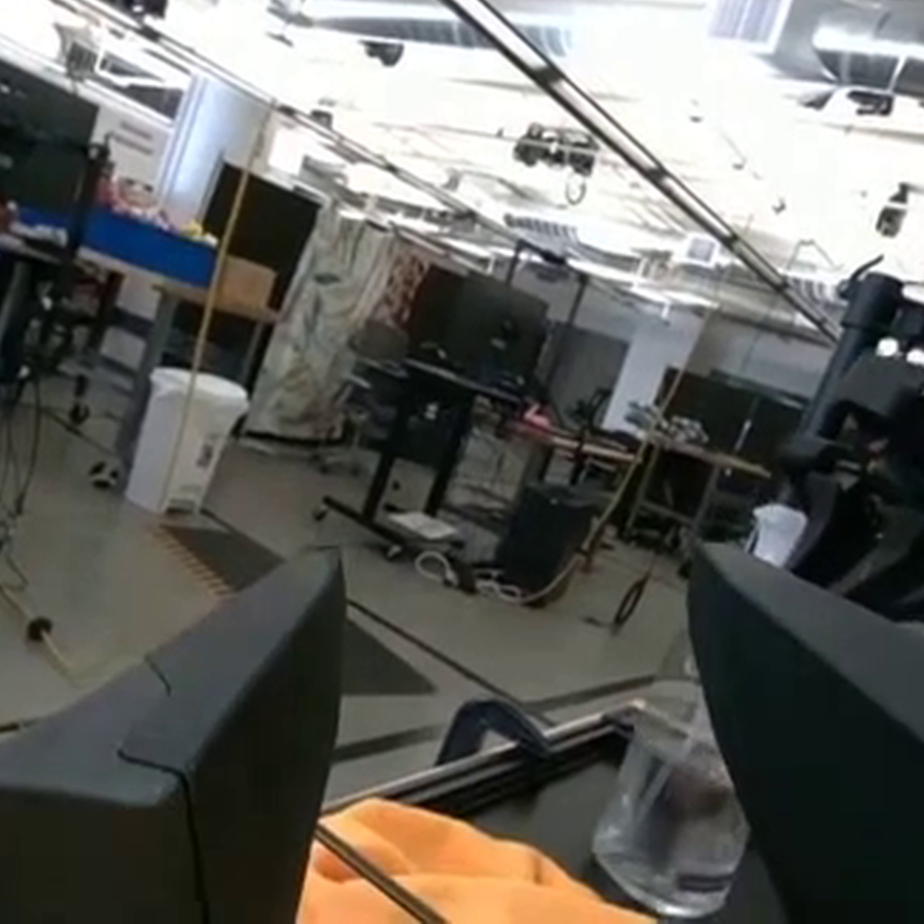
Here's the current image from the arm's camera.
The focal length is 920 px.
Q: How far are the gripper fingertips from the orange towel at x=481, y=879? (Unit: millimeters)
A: About 390 mm straight-line.
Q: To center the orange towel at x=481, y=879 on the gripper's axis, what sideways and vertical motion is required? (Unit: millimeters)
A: Move 10 mm to the right and 304 mm down.
